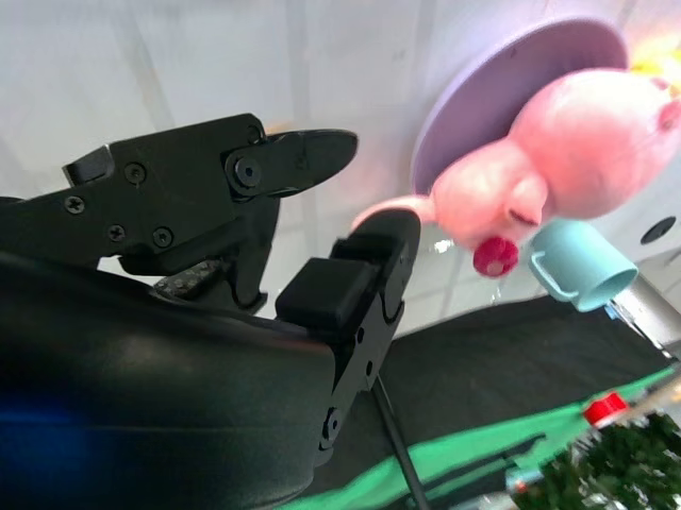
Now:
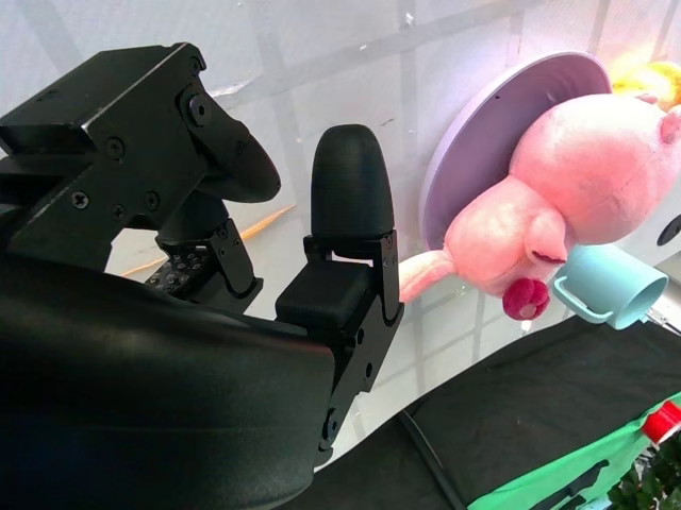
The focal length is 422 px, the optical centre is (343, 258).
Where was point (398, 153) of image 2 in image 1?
[403, 92]
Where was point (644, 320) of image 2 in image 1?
[612, 316]
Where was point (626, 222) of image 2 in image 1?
[605, 200]
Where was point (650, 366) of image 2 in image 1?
[606, 357]
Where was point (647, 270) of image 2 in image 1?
[620, 259]
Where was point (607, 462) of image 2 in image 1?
[544, 436]
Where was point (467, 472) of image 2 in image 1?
[414, 420]
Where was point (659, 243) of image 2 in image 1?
[642, 241]
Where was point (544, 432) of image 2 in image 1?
[493, 398]
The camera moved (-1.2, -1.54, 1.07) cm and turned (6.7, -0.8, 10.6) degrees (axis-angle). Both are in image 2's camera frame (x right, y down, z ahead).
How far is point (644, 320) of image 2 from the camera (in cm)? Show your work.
Match in image 1: (612, 316)
Lens distortion: small
With the camera's turn undone = (612, 316) rotated by (-6.7, 0.8, -10.6) degrees = (636, 315)
Disparity in x = 636 - 644 = -8 px, too small to triangulate
Estimated depth ~ 97.1 cm
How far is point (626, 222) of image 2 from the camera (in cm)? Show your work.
Match in image 1: (605, 200)
Lens distortion: small
With the camera's turn undone = (605, 200) rotated by (-6.7, 0.8, -10.6) degrees = (598, 202)
Disparity in x = 598 - 626 = -28 px
Pixels from centre = 598 - 343 = 255 px
Depth = (focal length * move right - pixels from centre * move ahead) / disparity = (422 * (-1.2) - 255 * 1.07) / (-28) = (-506.4 - 272.85) / (-28) = -779.25 / (-28) = 27.8 cm
